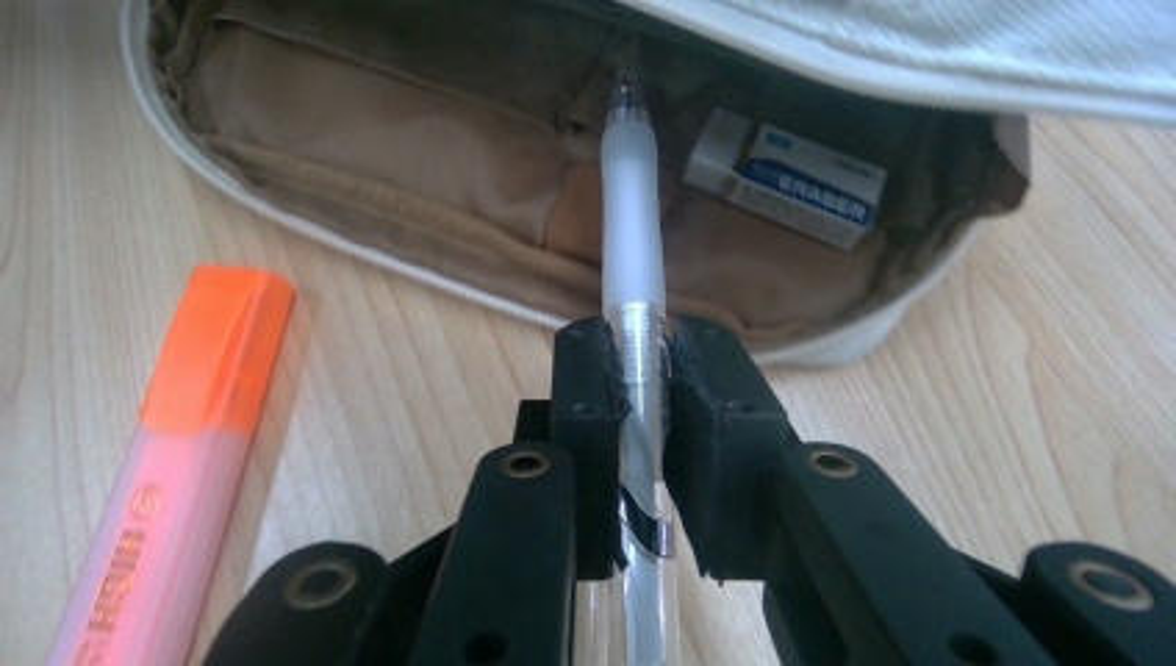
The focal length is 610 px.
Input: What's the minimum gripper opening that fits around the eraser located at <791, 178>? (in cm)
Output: 1.9 centimeters
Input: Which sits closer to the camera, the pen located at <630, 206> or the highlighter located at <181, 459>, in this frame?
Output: The pen
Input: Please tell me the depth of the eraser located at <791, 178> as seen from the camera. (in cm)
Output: 13.3 centimeters
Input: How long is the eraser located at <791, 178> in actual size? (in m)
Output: 0.042 meters
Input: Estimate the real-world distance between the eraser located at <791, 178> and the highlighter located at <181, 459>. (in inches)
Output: 5.8 inches
